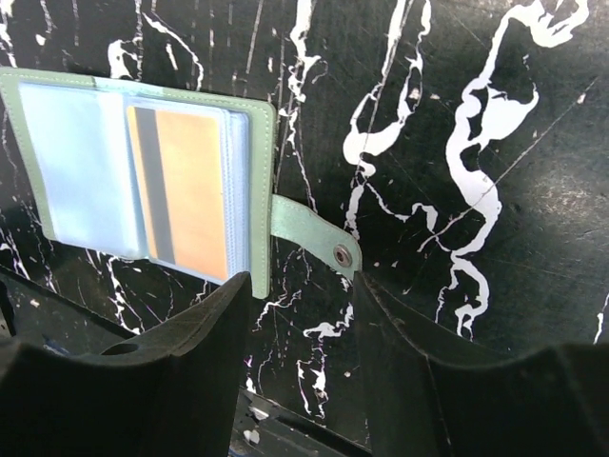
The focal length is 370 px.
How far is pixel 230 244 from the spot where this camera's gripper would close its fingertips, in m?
0.056

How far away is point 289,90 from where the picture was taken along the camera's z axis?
15.4cm

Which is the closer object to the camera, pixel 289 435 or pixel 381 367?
pixel 381 367

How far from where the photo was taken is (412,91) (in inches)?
5.30

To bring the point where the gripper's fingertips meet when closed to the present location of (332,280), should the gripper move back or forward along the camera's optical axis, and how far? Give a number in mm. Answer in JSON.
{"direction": "forward", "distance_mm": 35}

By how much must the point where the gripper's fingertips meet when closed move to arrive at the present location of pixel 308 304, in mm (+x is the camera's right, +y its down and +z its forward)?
(3, 18, 48)

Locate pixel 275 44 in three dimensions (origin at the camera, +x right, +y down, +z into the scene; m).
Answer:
(-0.012, -0.075, 0.149)

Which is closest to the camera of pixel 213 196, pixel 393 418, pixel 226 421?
pixel 393 418

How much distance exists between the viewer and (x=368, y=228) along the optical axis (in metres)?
0.165

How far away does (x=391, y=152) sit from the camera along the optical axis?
0.147 metres

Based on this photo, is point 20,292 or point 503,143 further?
point 20,292

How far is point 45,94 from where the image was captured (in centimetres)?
19.3

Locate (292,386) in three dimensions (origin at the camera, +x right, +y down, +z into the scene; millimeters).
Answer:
(-8, 95, 231)

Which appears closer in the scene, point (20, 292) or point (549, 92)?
point (549, 92)

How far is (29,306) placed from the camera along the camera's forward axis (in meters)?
0.349

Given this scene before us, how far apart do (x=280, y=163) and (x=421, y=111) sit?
0.065m

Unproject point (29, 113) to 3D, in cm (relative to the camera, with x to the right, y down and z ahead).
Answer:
(-15.0, -6.4, 20.0)

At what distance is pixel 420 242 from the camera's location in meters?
0.157

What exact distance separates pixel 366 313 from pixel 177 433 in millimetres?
67

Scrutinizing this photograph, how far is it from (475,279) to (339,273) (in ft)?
0.199

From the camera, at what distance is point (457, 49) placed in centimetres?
12.4

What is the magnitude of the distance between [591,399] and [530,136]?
0.117 meters

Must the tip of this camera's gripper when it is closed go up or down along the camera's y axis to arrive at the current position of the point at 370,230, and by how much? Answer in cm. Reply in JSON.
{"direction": "up", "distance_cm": 2.0}

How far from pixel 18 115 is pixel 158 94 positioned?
9.2 cm

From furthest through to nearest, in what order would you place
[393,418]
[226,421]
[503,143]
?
[503,143] > [226,421] > [393,418]

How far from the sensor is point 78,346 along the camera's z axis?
33.8 cm

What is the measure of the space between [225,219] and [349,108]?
0.080 m
